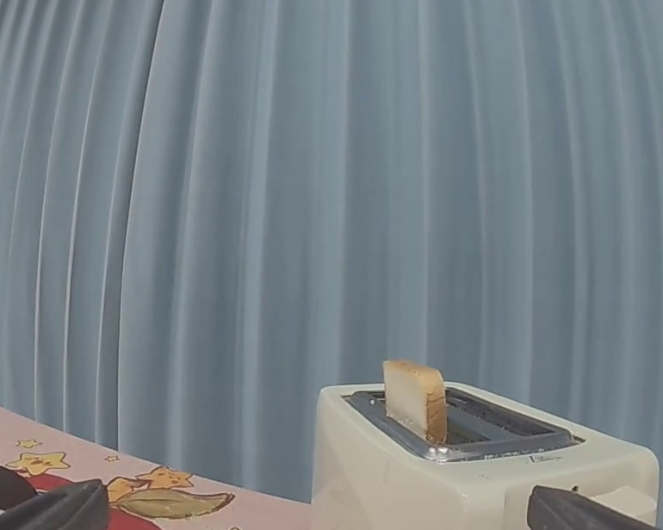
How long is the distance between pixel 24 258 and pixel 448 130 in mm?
1479

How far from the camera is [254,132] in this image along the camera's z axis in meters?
1.096

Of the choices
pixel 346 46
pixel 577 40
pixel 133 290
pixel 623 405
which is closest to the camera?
pixel 623 405

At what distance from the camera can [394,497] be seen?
0.604ft

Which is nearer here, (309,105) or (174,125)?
(309,105)

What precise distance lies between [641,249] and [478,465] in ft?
2.647

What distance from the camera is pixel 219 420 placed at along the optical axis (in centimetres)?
109.5

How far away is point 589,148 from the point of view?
0.832 m

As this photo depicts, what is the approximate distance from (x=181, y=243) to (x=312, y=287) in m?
0.397

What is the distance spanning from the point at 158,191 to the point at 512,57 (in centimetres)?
95.6

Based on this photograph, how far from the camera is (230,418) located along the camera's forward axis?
43.27 inches

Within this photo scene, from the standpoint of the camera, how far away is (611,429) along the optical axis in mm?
764

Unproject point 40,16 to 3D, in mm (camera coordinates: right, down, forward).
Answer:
(-1259, -1091, 1579)

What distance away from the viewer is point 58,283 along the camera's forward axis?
133.4 centimetres

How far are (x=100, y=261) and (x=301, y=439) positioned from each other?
789mm

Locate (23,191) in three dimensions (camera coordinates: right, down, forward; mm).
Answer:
(-1137, -277, 1439)

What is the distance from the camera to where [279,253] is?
3.401 ft

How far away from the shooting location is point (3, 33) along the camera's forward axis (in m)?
1.689

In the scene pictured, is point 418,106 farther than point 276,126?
No

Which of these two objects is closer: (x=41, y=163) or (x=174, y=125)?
(x=174, y=125)

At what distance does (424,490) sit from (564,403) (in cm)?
79.5

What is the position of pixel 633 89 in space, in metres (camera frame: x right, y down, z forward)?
(0.625, -0.365, 0.787)

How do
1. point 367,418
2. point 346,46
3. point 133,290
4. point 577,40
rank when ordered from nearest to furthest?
point 367,418 < point 577,40 < point 346,46 < point 133,290
